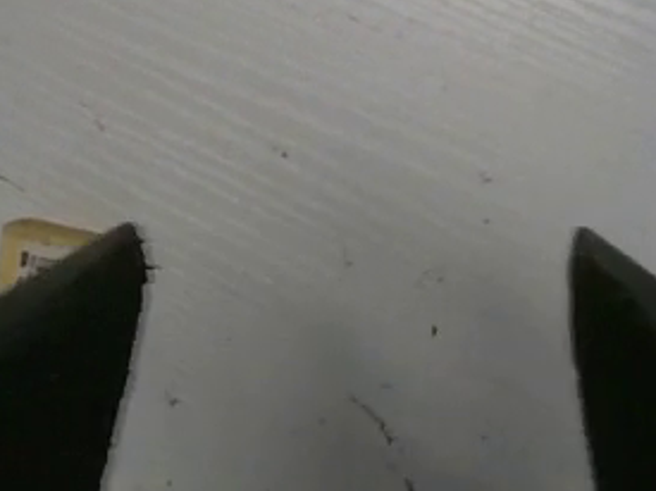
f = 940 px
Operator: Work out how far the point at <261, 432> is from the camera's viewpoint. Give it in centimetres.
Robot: 24.5 cm.
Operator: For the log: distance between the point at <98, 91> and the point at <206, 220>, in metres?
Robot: 0.042 m.
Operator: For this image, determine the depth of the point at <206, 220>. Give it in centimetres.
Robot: 23.8 cm.
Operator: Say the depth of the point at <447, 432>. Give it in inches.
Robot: 9.4 in.
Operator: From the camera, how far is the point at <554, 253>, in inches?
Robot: 8.9 in.
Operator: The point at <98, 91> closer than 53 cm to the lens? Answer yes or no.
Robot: Yes.
